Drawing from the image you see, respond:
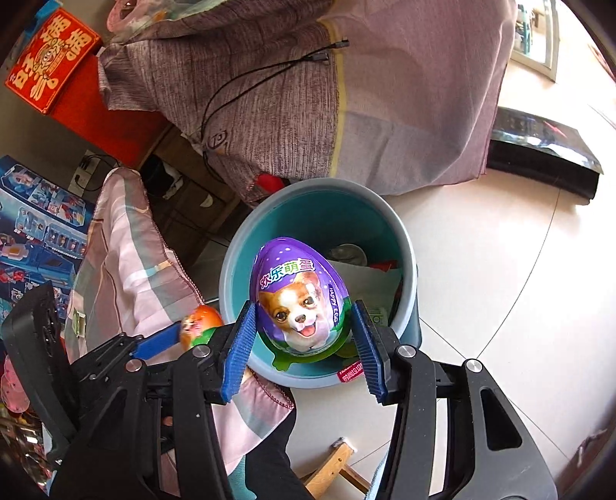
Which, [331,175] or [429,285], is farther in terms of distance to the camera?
[429,285]

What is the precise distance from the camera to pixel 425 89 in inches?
11.07

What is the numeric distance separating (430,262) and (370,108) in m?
0.462

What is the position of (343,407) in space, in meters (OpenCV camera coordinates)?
(0.108, 0.449, 0.549)

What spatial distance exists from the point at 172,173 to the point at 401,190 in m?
0.615

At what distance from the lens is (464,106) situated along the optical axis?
238 millimetres

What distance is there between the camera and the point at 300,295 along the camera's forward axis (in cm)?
10.7

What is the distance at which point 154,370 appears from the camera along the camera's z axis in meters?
0.065

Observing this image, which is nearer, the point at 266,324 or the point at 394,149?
the point at 266,324

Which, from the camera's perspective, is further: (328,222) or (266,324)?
(328,222)

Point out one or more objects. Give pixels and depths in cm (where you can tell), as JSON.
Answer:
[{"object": "red card", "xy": [52, 60]}, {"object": "trash", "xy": [370, 285], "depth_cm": 30.6}, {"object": "purple egg", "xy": [298, 292], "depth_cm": 10.8}]

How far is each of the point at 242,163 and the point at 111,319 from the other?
0.391m

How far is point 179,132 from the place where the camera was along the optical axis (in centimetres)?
52.1

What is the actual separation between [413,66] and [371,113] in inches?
5.15

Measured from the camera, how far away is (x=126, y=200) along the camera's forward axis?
0.389 meters

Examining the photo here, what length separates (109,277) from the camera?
0.379 metres

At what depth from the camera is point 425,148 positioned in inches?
13.07

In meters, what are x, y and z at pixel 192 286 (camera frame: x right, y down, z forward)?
(-0.149, 0.051, 0.286)
